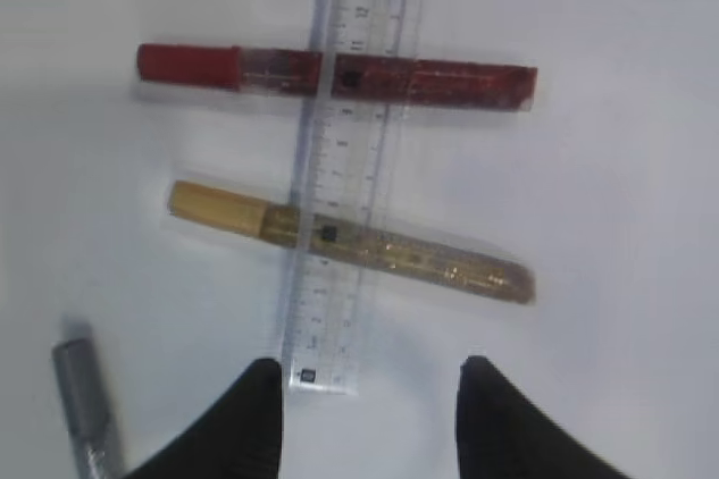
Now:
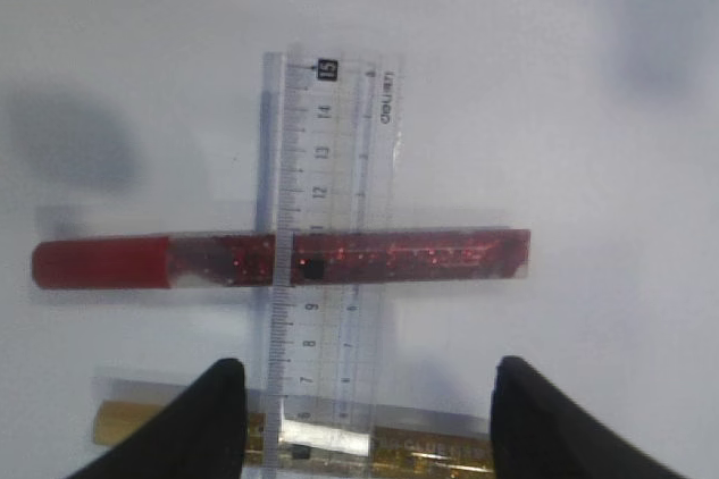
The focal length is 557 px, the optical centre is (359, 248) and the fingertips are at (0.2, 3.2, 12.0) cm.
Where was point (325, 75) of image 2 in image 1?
out of view
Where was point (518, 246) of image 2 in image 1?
[525, 81]
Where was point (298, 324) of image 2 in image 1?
[334, 126]
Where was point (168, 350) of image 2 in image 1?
[233, 141]
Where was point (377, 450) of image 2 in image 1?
[389, 243]
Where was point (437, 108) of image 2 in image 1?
out of view
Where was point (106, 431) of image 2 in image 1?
[180, 201]
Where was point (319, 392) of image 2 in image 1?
[347, 186]
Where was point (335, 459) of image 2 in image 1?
[355, 245]
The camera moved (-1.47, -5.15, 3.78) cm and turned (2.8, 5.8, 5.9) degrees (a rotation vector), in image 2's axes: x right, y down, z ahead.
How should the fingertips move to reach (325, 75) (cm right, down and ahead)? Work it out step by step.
Same point in image 1: out of view, so can't triangulate
Depth ≈ 14.5 cm
Right of the camera = (x - centre x) * depth / focal length = (325 - 359) * 14.5 / 557 = -0.9 cm
Down from the camera = (y - centre y) * depth / focal length = (75 - 248) * 14.5 / 557 = -4.5 cm
Offset = (right, down, depth) - fingertips = (-0.9, -4.5, 14.5) - (0.2, 3.2, 12.0) = (-1.1, -7.7, 2.5) cm
Would the fingertips close on that exact spot? no
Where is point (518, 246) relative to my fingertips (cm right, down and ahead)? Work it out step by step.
Same point in image 1: (525, 81)
Lens distortion: small
Without the rotation = (525, 81) rotated by (-2.8, -5.8, -5.9) degrees = (448, 101)
Parallax in y = 101 - 246 = -145 px
Pixels from centre = 101 - 248 = -147 px
Depth = (focal length * move down - pixels from centre * move ahead) / parallax = (557 * (-5.15) - (-147) * 3.78) / (-145) = (-2868.55 - (-555.66)) / (-145) = -2312.89 / (-145) = 16.0 cm
Right of the camera = (x - centre x) * depth / focal length = (518 - 359) * 16.0 / 557 = 4.6 cm
Down from the camera = (y - centre y) * depth / focal length = (246 - 248) * 16.0 / 557 = -0.1 cm
Offset = (right, down, depth) - fingertips = (4.6, -0.1, 16.0) - (0.2, 3.2, 12.0) = (4.4, -3.3, 4.0) cm
Would the fingertips close on that exact spot? no
